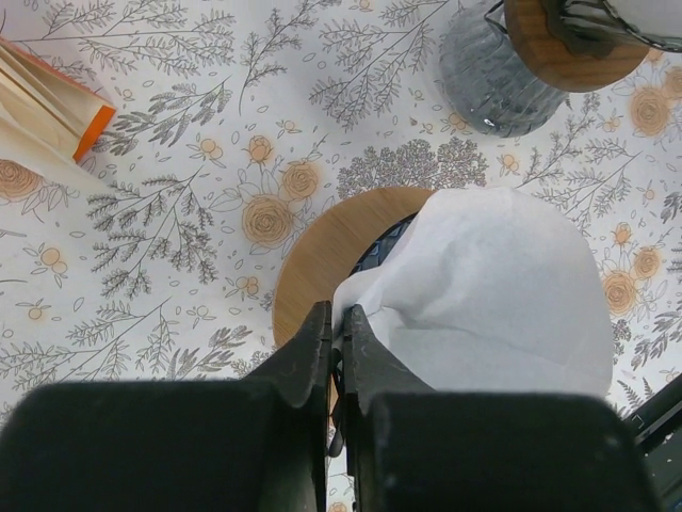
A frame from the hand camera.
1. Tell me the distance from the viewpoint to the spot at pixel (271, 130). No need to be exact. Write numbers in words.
Three hundred twenty-three millimetres
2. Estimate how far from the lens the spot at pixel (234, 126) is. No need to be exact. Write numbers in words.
Three hundred eighteen millimetres
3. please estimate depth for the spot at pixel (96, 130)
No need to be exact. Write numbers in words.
Two hundred ninety-four millimetres
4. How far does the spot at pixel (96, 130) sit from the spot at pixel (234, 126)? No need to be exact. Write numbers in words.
Ninety-seven millimetres
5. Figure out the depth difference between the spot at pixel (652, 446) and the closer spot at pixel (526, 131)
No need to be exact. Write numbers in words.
Sixty millimetres
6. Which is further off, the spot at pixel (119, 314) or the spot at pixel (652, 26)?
The spot at pixel (119, 314)
